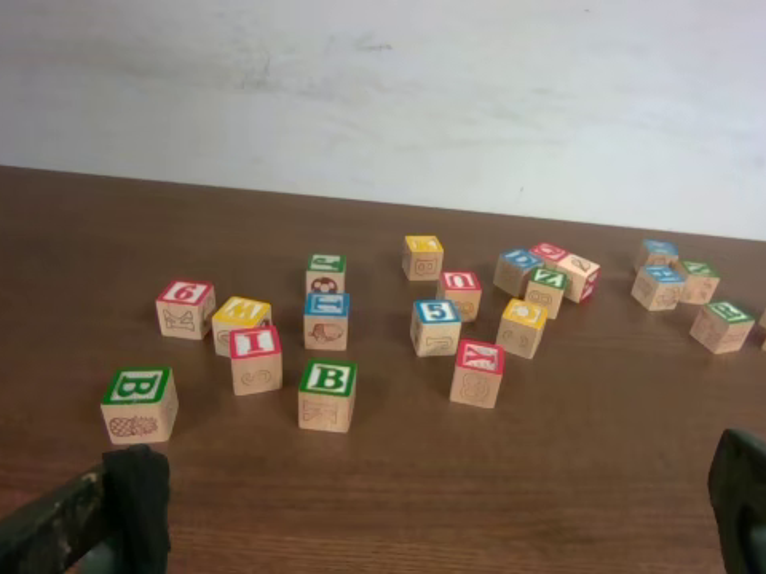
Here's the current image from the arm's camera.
If the blue-faced cube near x=329, y=308 tows the block near x=141, y=399 behind it, which way is the pair heading in the image, right or left? -> right
Where should a robot be, right or left of the block near x=141, y=399, to push it away from the side edge of the picture it's nearest? -> left
